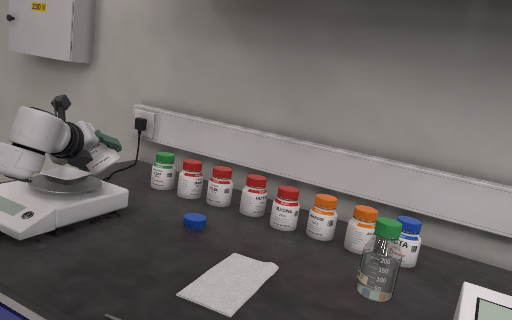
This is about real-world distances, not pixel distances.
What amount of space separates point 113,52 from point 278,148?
0.725 meters

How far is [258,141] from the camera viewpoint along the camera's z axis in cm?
120.2

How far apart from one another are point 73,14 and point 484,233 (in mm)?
1403

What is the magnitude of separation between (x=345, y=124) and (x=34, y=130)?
2.457 feet

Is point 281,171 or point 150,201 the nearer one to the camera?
point 150,201

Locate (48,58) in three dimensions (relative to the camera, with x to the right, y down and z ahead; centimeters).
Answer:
(-80.9, -39.6, 163.1)

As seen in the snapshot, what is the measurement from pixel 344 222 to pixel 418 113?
1.129 feet

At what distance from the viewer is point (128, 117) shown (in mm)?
1476

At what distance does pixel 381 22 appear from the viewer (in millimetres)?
1046

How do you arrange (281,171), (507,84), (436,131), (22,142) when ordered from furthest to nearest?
(281,171)
(436,131)
(507,84)
(22,142)

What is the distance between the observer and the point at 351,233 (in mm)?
937

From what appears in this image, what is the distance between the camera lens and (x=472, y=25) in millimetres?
956

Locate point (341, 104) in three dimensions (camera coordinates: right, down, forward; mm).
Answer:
(228, -148, 1118)

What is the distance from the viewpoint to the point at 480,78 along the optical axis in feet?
3.153

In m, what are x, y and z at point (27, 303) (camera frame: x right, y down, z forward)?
(-0.332, 0.209, 0.609)

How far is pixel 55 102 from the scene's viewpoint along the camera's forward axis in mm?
785

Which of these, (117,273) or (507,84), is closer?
(117,273)

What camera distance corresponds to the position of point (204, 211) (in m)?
1.064

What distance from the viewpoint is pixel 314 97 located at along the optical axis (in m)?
1.150

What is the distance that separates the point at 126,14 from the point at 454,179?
114.4 centimetres

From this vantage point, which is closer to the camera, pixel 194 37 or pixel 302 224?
pixel 302 224

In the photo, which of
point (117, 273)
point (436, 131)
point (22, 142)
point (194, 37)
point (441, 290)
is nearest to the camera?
point (22, 142)

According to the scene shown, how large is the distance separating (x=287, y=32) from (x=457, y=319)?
83.5 cm
